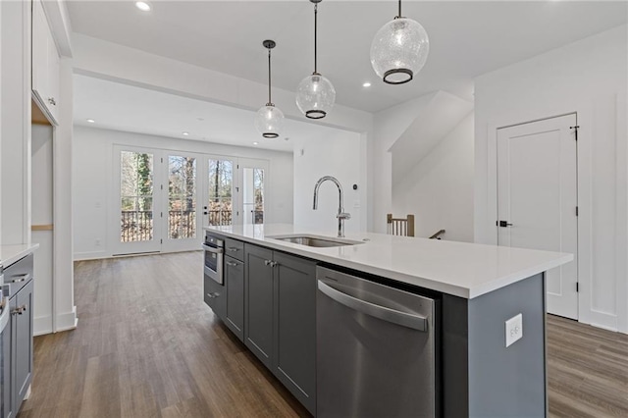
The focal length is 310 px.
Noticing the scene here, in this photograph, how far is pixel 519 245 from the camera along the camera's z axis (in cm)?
338

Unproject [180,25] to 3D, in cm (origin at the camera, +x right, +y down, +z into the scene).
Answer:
(-118, -162, 271)

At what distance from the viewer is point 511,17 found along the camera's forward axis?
2604mm

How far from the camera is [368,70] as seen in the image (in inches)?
142

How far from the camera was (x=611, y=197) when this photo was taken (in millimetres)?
2721

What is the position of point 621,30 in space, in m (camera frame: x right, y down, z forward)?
(2.68, -1.55, 2.69)

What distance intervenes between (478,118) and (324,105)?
7.72ft

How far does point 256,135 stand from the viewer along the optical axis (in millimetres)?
6785

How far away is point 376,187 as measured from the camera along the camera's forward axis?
5.32 meters

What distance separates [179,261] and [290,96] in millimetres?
3787

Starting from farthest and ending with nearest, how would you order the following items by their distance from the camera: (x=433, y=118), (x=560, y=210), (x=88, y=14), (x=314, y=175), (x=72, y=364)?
(x=314, y=175) > (x=433, y=118) > (x=560, y=210) > (x=88, y=14) > (x=72, y=364)

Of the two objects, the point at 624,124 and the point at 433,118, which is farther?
the point at 433,118

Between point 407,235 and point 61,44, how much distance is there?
15.4 feet

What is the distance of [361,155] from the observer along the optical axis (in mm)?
5387

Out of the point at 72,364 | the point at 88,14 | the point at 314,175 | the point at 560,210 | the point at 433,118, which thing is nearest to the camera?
the point at 72,364

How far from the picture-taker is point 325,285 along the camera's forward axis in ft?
4.44

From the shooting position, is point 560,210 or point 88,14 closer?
point 88,14

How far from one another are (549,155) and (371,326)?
122 inches

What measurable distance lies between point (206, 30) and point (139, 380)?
282 cm

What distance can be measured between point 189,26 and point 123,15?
0.52m

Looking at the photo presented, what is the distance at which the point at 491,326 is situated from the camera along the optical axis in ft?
3.18

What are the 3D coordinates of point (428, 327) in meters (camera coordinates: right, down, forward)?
(0.35, 0.36, 0.94)

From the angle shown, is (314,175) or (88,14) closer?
(88,14)
